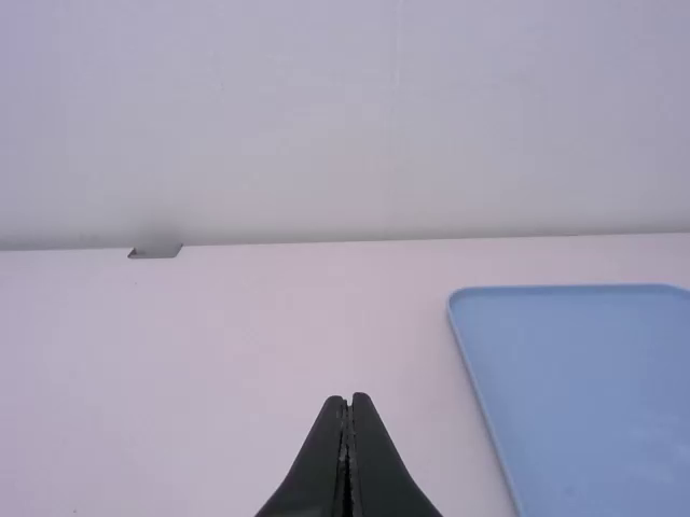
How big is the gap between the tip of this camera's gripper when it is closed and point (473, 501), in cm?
22.6

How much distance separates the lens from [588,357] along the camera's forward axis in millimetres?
376

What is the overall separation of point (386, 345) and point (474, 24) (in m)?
0.371

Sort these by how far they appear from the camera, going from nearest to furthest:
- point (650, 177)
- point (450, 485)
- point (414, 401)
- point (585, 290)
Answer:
point (450, 485) < point (414, 401) < point (585, 290) < point (650, 177)

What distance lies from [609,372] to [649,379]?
0.030 meters

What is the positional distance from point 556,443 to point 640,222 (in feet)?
1.450

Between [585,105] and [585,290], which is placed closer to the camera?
[585,290]

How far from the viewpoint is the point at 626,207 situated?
1.924 feet

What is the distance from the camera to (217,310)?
44.9 centimetres

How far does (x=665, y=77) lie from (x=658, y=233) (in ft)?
0.718

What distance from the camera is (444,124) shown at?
1.729 ft

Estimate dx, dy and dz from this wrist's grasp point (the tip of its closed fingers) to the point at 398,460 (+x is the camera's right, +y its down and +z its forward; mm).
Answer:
(7, -5, -32)

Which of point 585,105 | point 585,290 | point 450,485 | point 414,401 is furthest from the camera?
point 585,105

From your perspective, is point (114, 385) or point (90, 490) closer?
point (90, 490)

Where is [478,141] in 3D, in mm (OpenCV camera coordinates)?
(168, -156, 538)

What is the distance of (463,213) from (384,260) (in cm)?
14.2

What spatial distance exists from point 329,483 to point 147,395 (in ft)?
1.124

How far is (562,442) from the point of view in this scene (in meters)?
0.303

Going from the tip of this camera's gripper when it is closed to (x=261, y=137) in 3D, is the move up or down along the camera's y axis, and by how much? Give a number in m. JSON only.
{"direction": "up", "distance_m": 0.193}

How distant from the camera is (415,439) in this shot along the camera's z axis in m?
0.310

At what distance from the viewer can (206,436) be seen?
315 millimetres

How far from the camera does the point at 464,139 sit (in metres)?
0.537

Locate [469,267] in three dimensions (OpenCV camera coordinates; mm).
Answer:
(149, 5, 514)

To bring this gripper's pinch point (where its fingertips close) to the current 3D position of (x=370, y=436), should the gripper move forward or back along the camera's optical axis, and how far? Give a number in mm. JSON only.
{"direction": "back", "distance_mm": 23}

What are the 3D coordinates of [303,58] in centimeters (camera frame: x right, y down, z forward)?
(-5.0, -23.7, 48.7)

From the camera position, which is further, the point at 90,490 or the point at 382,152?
the point at 382,152

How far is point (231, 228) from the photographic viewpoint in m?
0.591
